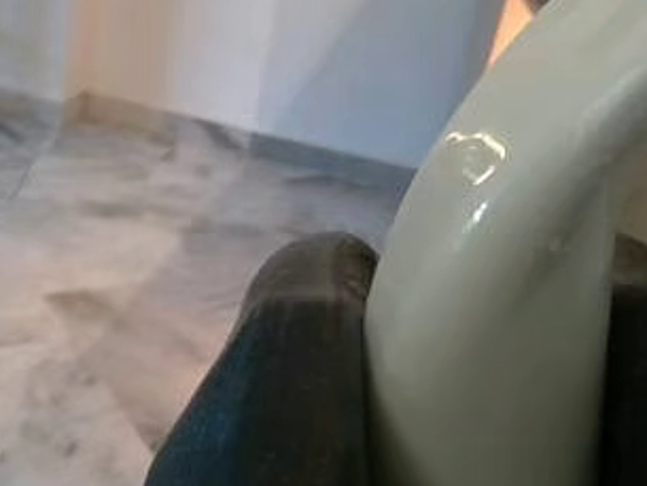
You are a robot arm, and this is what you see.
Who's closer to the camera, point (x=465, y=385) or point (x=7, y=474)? Point (x=465, y=385) sits closer.
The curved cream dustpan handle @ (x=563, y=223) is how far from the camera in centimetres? That's 6.1cm.
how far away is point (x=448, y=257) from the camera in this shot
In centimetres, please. The camera is 6.3cm from point (x=448, y=257).
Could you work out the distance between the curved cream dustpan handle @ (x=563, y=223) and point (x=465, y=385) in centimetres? It comes to 1.3cm.
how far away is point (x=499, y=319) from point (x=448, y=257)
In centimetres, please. approx 0.6cm
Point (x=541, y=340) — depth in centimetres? Maybe 6.2cm.
